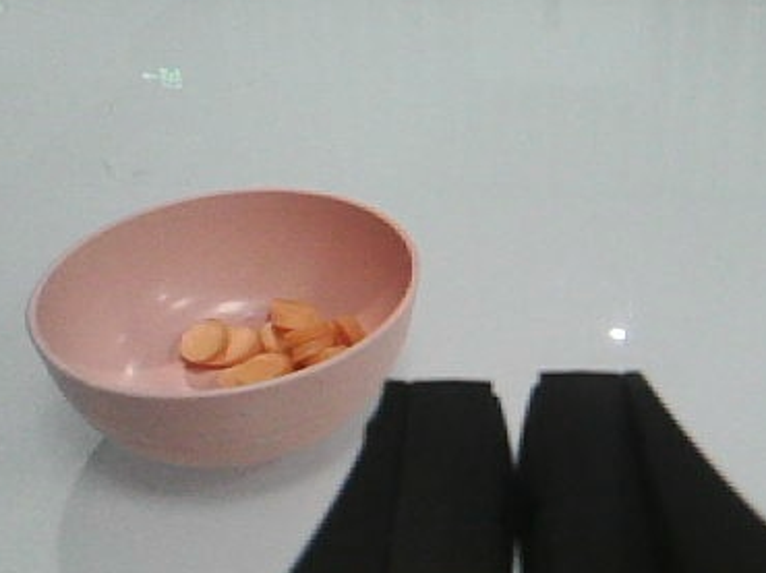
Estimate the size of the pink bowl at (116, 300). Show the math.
Real span ≈ 12.5 cm
Edges: (30, 328), (406, 328)
Apparent span = 406 − 30 = 376 px
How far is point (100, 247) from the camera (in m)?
0.393
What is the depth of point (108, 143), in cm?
60.7
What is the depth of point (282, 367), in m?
0.390
